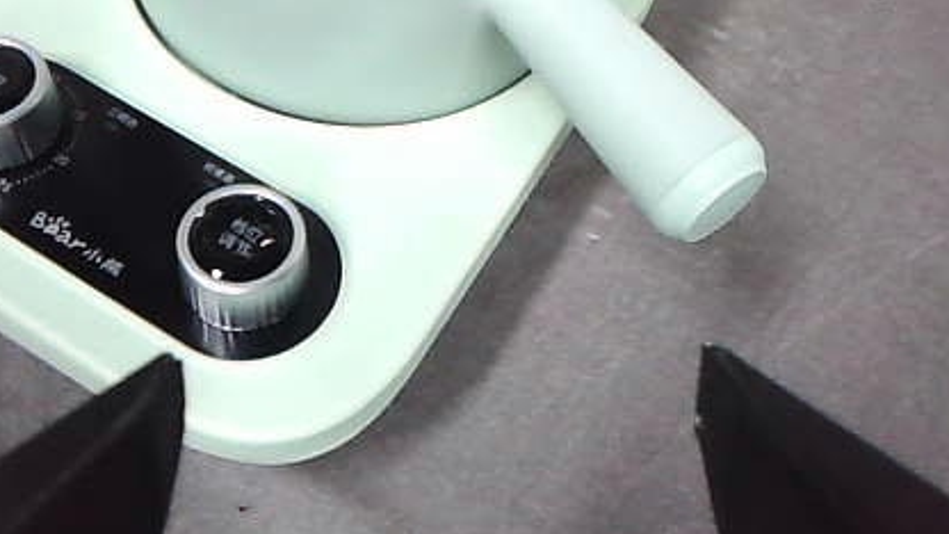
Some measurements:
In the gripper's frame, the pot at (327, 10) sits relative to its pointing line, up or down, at 0.3 in up.
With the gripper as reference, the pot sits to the left.
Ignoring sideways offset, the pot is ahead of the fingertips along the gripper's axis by 6.2 in.
